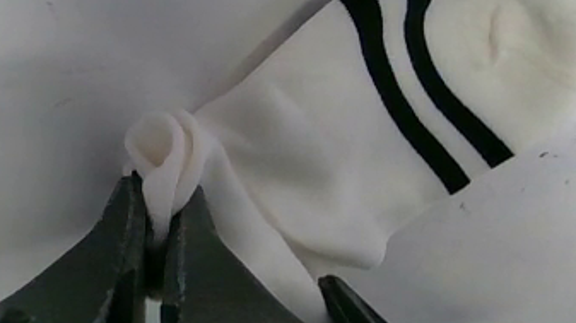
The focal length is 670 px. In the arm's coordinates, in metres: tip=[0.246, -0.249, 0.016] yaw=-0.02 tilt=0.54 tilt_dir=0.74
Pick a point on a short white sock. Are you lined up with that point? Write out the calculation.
Short white sock: at (457, 52)
Where the gripper would land: (152, 173)
Gap right in the image ≈ 0.077 m
Gap up in the image ≈ 0.022 m
Image right, in the arm's axes = (cos(yaw), sin(yaw)) = (cos(-0.02), sin(-0.02)) = (1.000, -0.020)
Image up, in the arm's axes = (-sin(yaw), cos(yaw)) = (0.020, 1.000)
Move = gap right * image right + gap up * image up = 0.077 * (1.000, -0.020) + 0.022 * (0.020, 1.000) = (0.077, 0.020) m
Target = tip + move = (0.246, -0.249) + (0.077, 0.020) = (0.323, -0.229) m
Distance to move = sqrt(0.077^2 + 0.020^2) = 0.080 m
Lined up (within 0.02 m)? 0.080 >= 0.02, so no
